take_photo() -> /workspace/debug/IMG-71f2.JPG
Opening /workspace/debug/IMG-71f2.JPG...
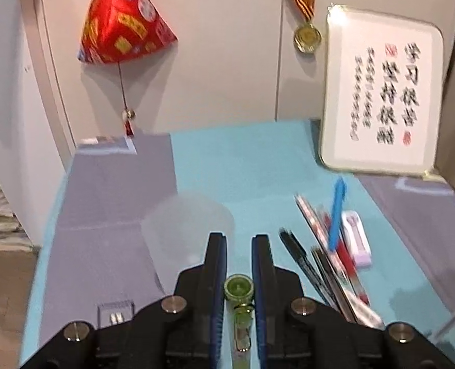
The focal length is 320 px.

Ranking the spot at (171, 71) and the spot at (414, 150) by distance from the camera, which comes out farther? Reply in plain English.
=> The more distant is the spot at (171, 71).
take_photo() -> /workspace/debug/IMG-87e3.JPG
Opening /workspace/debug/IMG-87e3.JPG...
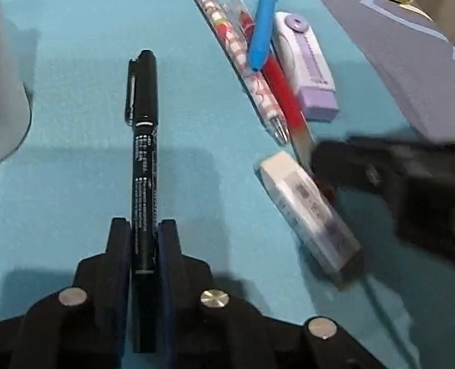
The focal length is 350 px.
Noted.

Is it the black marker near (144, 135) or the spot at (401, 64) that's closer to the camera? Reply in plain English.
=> The nearer one is the black marker near (144, 135).
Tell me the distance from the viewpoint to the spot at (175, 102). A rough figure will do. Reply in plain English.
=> 16 centimeters from the camera.
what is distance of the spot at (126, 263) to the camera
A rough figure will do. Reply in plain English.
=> Looks like 10 centimeters.
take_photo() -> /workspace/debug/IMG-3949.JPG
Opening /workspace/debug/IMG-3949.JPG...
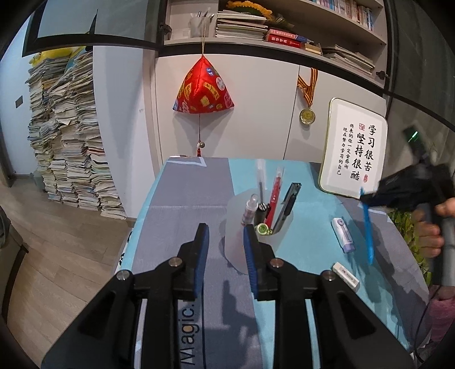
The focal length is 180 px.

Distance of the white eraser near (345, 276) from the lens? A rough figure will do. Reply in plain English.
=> It's 19 centimeters away.
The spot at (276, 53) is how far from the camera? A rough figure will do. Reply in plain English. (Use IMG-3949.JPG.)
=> About 47 centimeters from the camera.
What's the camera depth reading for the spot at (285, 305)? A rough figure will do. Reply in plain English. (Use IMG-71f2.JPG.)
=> Roughly 8 centimeters from the viewpoint.
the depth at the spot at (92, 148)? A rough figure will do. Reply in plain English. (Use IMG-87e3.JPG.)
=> Roughly 14 centimeters.
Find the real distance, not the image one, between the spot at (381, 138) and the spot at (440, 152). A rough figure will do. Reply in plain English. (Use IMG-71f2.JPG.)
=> Straight line: 71 centimeters.
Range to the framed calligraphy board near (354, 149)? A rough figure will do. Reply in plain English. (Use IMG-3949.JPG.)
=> Maybe 34 centimeters.
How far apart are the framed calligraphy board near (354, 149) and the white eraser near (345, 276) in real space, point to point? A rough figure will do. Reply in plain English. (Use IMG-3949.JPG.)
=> Roughly 30 centimeters in a straight line.
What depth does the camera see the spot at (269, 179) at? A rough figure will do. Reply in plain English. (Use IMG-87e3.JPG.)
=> Depth: 14 centimeters.
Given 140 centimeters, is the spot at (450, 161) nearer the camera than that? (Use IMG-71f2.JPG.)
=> yes
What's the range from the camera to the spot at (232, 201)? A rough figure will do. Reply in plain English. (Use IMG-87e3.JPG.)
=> Roughly 14 centimeters.
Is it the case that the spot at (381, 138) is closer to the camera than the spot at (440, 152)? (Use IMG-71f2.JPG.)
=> yes
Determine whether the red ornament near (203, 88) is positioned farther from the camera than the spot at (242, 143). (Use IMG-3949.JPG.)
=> no
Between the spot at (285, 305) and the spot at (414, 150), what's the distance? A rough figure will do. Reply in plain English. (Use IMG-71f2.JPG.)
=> Straight line: 44 centimeters.
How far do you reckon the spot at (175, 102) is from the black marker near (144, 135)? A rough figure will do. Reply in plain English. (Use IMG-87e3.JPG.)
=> About 3 centimeters, straight-line.
